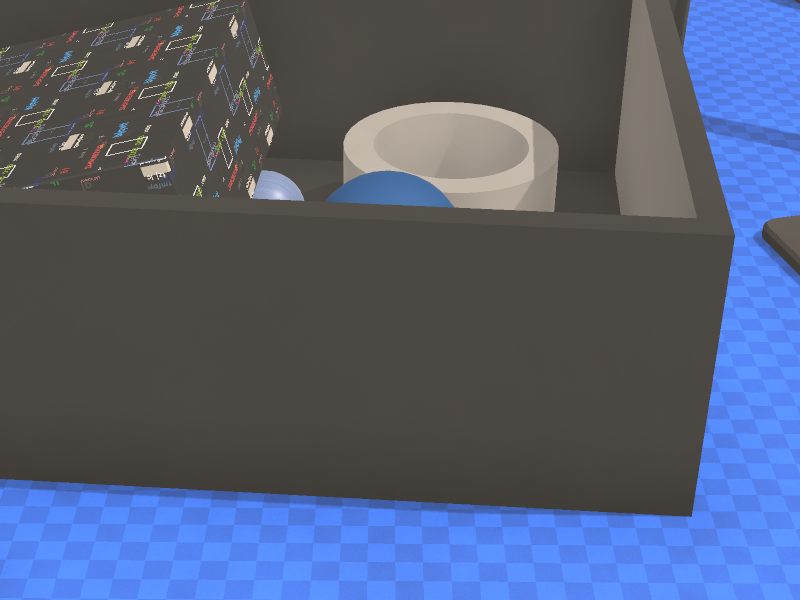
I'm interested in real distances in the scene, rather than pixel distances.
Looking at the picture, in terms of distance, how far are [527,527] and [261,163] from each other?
0.803 ft

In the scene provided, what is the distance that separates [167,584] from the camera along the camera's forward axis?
19.76 inches

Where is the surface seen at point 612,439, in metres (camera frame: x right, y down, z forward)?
(0.077, 0.051, 0.522)

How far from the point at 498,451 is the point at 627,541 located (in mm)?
57

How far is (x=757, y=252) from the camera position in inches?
28.17

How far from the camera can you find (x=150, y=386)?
20.63 inches

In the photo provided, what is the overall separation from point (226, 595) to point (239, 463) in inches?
2.31

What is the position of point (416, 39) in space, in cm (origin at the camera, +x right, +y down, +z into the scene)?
(0.9, -13.7, 75.3)

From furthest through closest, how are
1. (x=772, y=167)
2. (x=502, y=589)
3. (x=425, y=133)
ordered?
(x=772, y=167) → (x=425, y=133) → (x=502, y=589)

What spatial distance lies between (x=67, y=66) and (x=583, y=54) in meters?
0.264

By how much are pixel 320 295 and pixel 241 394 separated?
53 millimetres

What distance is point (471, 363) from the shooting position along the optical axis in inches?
20.06

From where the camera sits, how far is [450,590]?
0.502 m

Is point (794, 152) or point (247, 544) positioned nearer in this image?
point (247, 544)

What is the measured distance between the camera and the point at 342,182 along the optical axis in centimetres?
76.9

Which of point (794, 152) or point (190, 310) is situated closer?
point (190, 310)

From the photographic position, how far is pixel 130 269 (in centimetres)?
49.9

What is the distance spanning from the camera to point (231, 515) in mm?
535

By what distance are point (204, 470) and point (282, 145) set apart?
28.9 cm

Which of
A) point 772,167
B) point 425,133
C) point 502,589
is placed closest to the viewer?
point 502,589

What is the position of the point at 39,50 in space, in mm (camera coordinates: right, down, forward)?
(-181, -126, 721)

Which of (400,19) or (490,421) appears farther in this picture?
(400,19)

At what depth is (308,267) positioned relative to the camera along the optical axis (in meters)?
0.494
